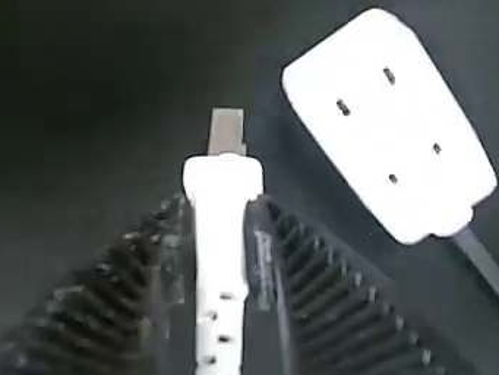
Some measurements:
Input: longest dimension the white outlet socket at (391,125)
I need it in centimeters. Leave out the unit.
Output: 5.5
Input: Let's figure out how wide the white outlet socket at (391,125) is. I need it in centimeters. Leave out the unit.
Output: 3.2
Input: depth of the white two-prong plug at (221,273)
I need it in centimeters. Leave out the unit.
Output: 12.5
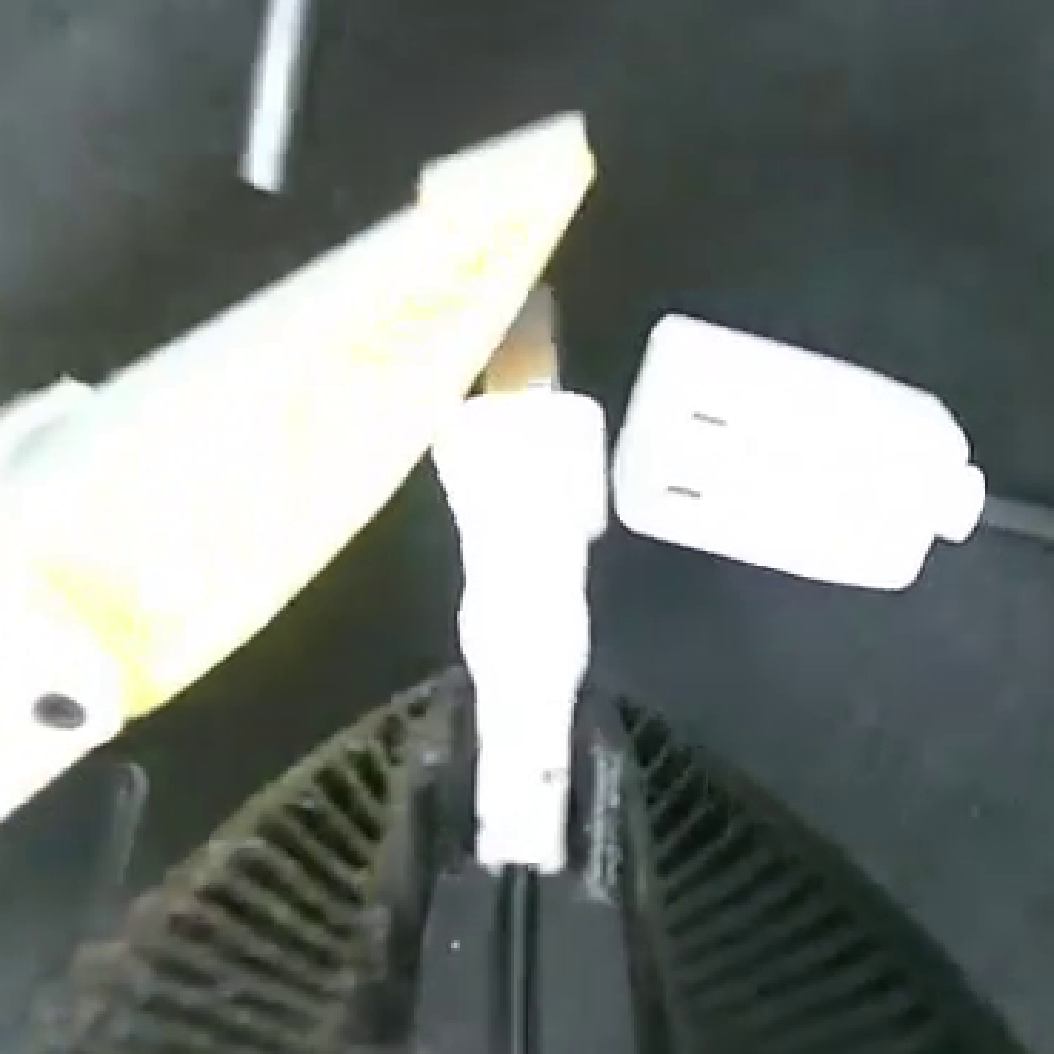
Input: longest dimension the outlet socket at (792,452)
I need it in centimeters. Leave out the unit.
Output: 5.6
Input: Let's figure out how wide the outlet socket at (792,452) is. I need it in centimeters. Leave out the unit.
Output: 3.3
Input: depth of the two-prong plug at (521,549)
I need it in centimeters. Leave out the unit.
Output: 12.6
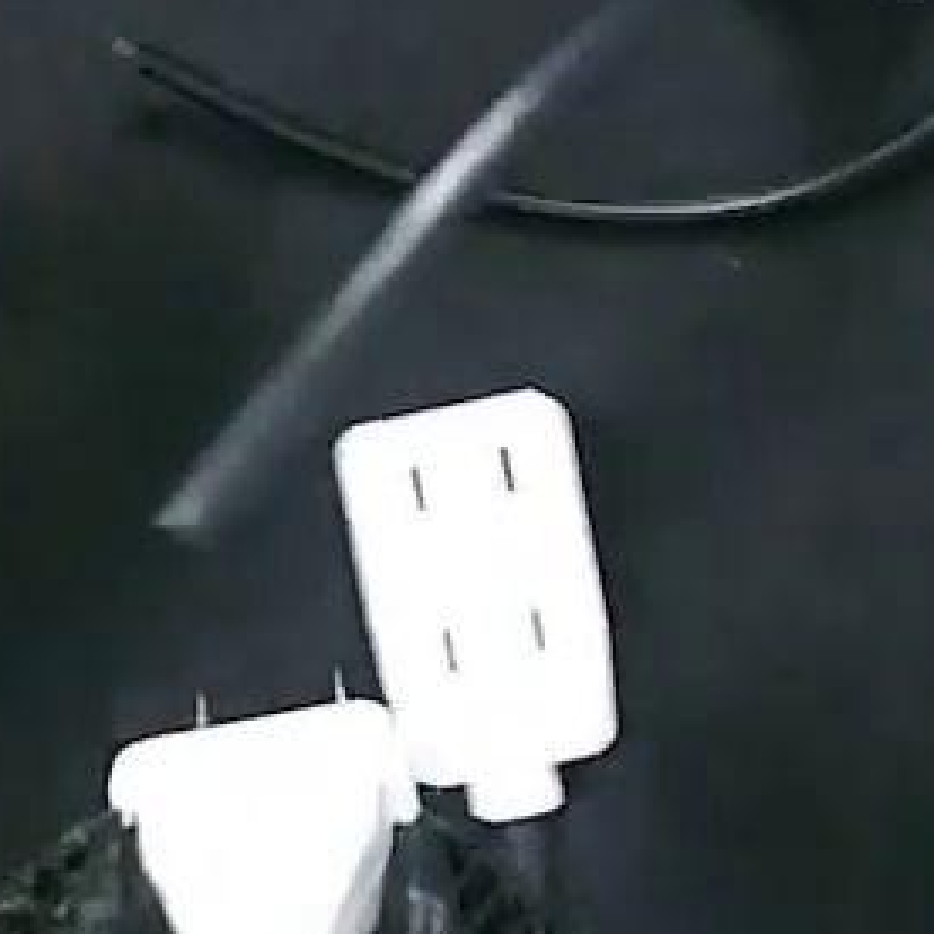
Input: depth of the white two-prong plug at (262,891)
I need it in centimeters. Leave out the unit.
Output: 12.5
